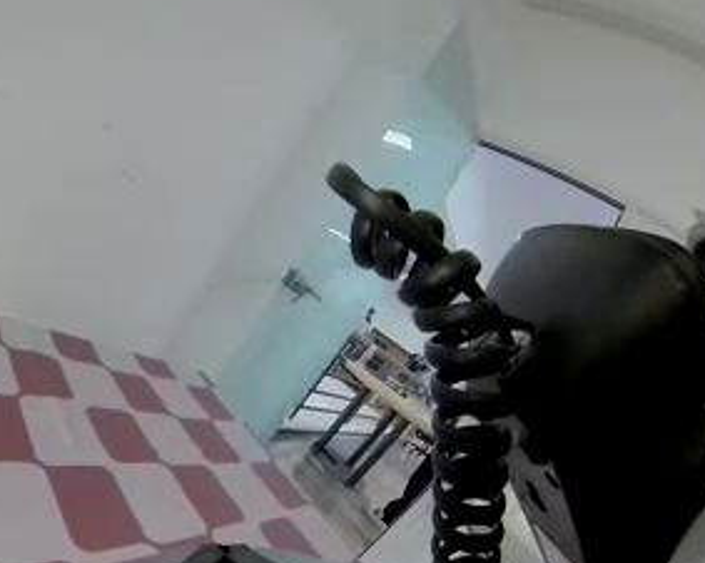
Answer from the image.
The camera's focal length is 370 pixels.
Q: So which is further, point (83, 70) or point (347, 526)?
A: Point (347, 526).
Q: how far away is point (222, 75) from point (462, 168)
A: 1.7 m.
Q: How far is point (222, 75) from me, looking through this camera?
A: 1.0 m.
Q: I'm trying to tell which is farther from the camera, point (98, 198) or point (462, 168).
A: Point (462, 168).
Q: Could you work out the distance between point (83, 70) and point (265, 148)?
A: 0.6 m.
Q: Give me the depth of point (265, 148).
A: 1.2 m.
